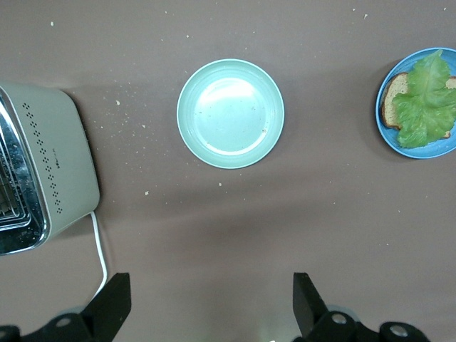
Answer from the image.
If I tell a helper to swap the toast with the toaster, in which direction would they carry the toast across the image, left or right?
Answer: left
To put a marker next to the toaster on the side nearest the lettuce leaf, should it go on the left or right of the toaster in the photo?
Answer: right
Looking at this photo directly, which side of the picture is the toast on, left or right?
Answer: right
